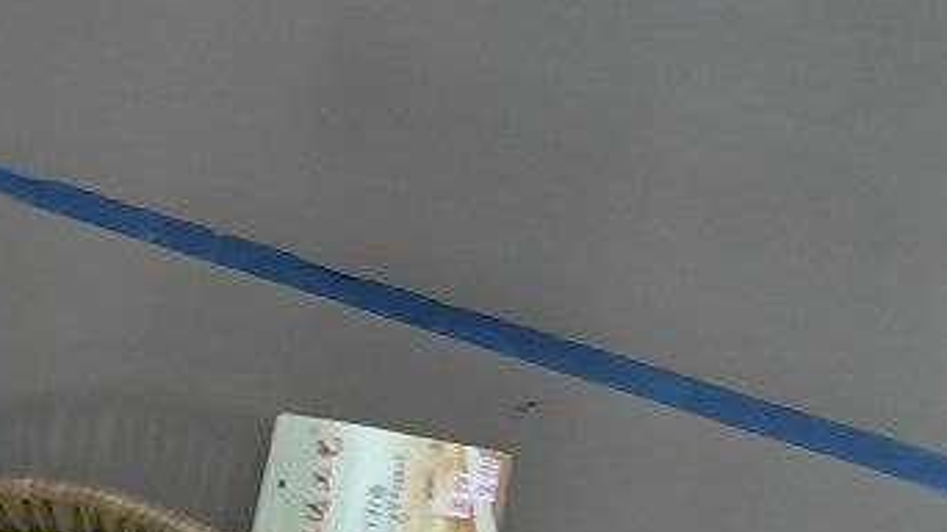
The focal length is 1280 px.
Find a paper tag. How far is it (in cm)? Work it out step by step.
Pixel: (375, 502)
Edge pixels: (265, 480), (499, 526)
Size in the image = √((499 - 265)² + (526 - 480)²) = 238 px
Physical size ≈ 7.1 cm
Distance from the camera = focal length × physical size / size in the image = 1280 × 7.1 / 238 = 38.2 cm
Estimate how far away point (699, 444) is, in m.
0.380
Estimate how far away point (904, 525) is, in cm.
37.1
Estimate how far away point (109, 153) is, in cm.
41.0
